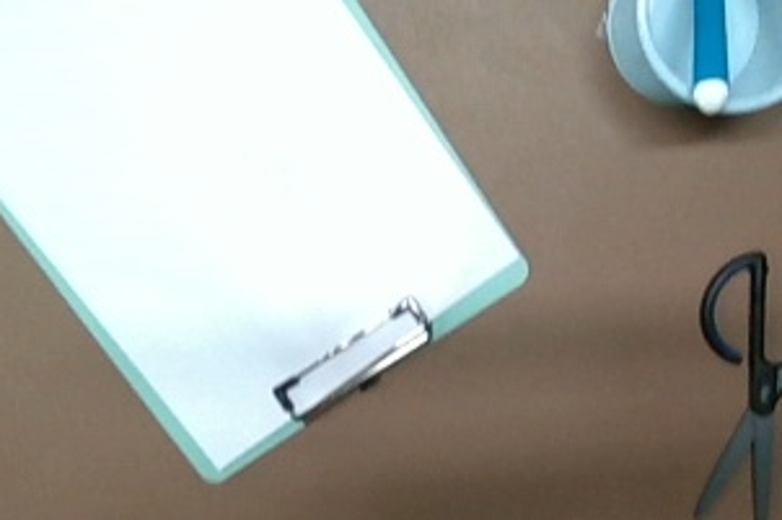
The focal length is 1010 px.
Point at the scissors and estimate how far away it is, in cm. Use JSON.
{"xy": [765, 376], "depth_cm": 57.2}
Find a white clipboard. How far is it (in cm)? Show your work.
Pixel: (138, 47)
Edge pixels: (35, 255), (364, 12)
Size in pixels = √((364 − 35)² + (255 − 12)²) = 409 px
Real size ≈ 22.0 cm
Distance from the camera = focal length × real size / size in pixels = 1010 × 22.0 / 409 = 54.3 cm
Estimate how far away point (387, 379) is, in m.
0.566
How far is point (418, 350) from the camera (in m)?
0.563
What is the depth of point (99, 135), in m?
0.528
